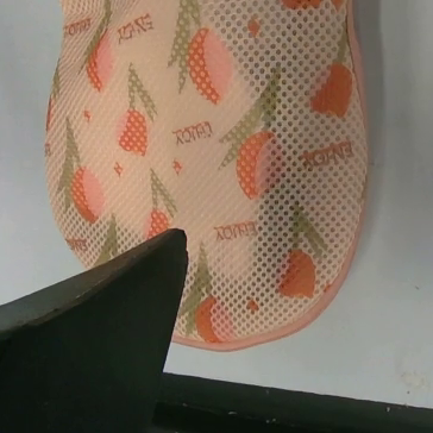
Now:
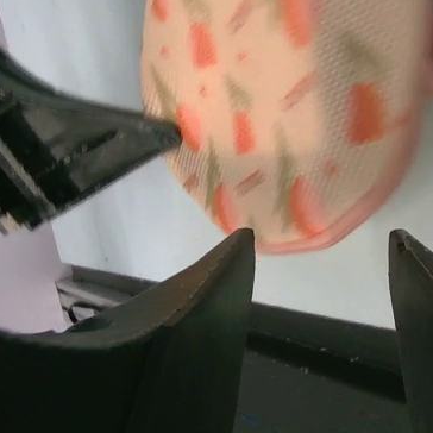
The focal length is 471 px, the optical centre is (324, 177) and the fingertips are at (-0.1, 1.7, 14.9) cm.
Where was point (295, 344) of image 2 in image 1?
[194, 409]
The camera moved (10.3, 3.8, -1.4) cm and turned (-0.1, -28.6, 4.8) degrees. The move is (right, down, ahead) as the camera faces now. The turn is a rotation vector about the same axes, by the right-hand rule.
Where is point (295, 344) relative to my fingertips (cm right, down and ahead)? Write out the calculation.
Same point in image 1: (194, 409)
Lens distortion: small
Corrected for the turn = (194, 409) rotated by (0.1, 28.6, -4.8) degrees = (454, 408)
Shift in x = 454 - 295 = 159 px
Pixels from centre = 454 - 324 = 130 px
Depth = (focal length * move right - pixels from centre * move ahead) / shift = (471 * 10.3 - 130 * (-1.4)) / 159 = (4851.3 - (-182)) / 159 = 5033.3 / 159 = 31.7 cm
Right of the camera = (x - centre x) * depth / focal length = (295 - 324) * 31.7 / 471 = -2.0 cm
Down from the camera = (y - centre y) * depth / focal length = (344 - 177) * 31.7 / 471 = 11.2 cm
From the fingertips = (right, down, depth) - fingertips = (-2.0, 11.2, 31.7) - (-0.1, 1.7, 14.9) = (-1.9, 9.5, 16.8) cm
Would closing now pinch that exact spot? no
